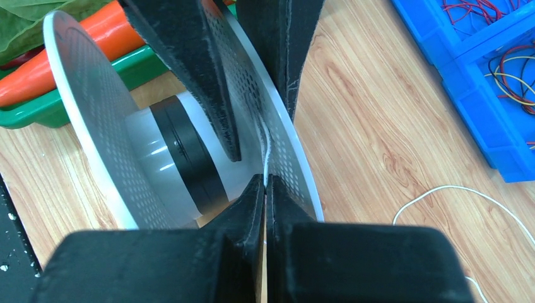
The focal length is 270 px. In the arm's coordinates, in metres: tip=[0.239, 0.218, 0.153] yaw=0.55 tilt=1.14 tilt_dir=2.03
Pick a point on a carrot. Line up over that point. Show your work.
Carrot: at (28, 82)
Going straight down, the gripper lands at: (236, 201)
Offset right in the picture: about -0.169 m
Offset up in the picture: about 0.086 m
Picture right, in the arm's axes = (cos(yaw), sin(yaw)) = (cos(0.55), sin(0.55)) = (0.853, 0.523)
Picture up, in the arm's axes = (-sin(yaw), cos(yaw)) = (-0.523, 0.853)
Move = offset right * picture right + offset up * picture up = -0.169 * (0.853, 0.523) + 0.086 * (-0.523, 0.853) = (-0.189, -0.015) m
New position = tip + move = (0.239, 0.218) + (-0.189, -0.015) = (0.050, 0.203) m
Length of the move = sqrt((-0.189)^2 + (-0.015)^2) = 0.190 m
Lined up before the move (within 0.02 m)? 0.190 >= 0.02, so no
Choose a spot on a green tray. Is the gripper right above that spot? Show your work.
Green tray: at (138, 66)
Going straight down, the gripper lands at: (236, 201)
Offset right in the picture: about -0.095 m
Offset up in the picture: about 0.115 m
Picture right, in the arm's axes = (cos(yaw), sin(yaw)) = (cos(0.55), sin(0.55)) = (0.853, 0.523)
Picture up, in the arm's axes = (-sin(yaw), cos(yaw)) = (-0.523, 0.853)
Move = offset right * picture right + offset up * picture up = -0.095 * (0.853, 0.523) + 0.115 * (-0.523, 0.853) = (-0.141, 0.048) m
New position = tip + move = (0.239, 0.218) + (-0.141, 0.048) = (0.098, 0.266) m
Length of the move = sqrt((-0.141)^2 + 0.048^2) = 0.149 m
Lined up (within 0.02 m)? 0.149 >= 0.02, so no
